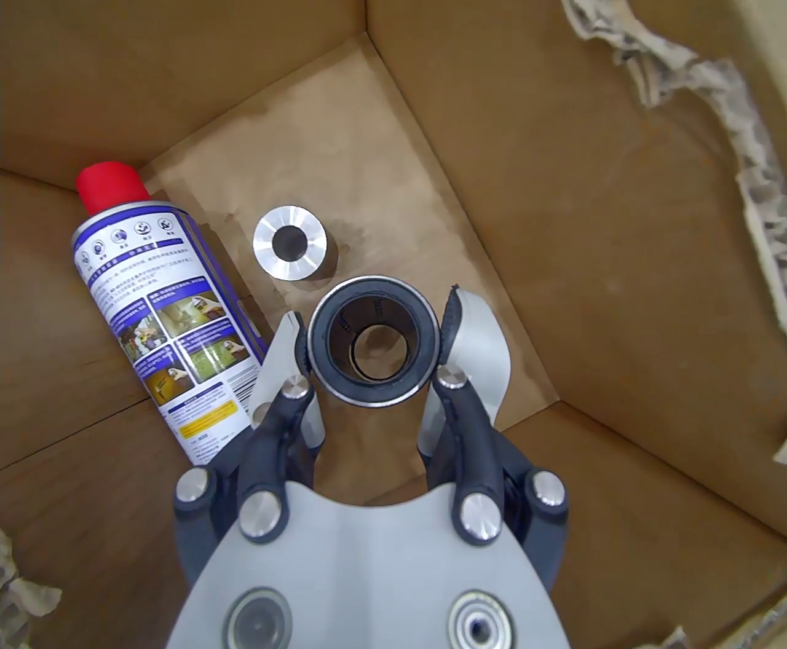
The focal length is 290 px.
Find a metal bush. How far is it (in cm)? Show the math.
Position in the image: (289, 243)
Opposite edges: (293, 280), (297, 206)
Size in the image = √((297 − 293)² + (280 − 206)²) = 74 px
Physical size ≈ 3.8 cm
Depth = focal length × physical size ÷ size in the image = 290 × 3.8 ÷ 74 = 14.9 cm
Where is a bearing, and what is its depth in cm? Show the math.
Position in the image: (339, 326)
Opposite edges: (374, 275), (374, 407)
Size in the image = 407 − 275 = 132 px
Physical size ≈ 4.9 cm
Depth = focal length × physical size ÷ size in the image = 290 × 4.9 ÷ 132 = 10.8 cm
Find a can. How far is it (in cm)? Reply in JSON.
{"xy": [166, 326], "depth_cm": 13.9}
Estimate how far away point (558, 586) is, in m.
0.102
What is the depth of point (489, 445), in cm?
6.8
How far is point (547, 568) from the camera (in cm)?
5.3
